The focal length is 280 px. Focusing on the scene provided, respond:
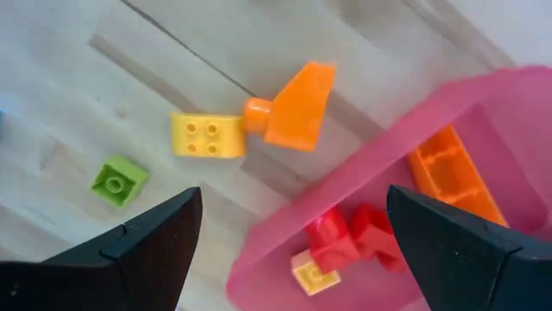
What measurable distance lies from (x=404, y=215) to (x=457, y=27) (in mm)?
191

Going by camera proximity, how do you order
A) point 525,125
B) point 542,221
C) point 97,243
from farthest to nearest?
point 542,221 > point 525,125 > point 97,243

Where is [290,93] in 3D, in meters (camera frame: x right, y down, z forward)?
(0.011, -0.042, 0.198)

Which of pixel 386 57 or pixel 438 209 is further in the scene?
pixel 386 57

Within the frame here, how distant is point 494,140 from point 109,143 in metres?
0.330

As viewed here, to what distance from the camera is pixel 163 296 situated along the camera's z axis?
0.247 ft

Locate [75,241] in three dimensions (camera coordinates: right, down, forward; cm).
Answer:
(-19.4, 8.5, 27.1)

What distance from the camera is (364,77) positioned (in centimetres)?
22.3

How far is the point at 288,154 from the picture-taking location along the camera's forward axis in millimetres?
242

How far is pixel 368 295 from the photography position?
28.0cm

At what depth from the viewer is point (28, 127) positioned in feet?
0.787

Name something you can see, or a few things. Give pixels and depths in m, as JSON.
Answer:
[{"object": "yellow brick", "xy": [207, 136], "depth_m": 0.217}, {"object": "small green brick", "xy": [120, 180], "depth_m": 0.229}, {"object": "orange brick", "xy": [293, 109], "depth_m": 0.200}]

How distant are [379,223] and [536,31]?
0.615ft

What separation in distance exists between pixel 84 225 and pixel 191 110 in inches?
6.17

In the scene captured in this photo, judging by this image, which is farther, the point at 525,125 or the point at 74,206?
the point at 74,206

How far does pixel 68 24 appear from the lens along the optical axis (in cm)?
21.6

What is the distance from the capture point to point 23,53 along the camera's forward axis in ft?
0.732

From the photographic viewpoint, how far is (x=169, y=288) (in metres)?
0.079
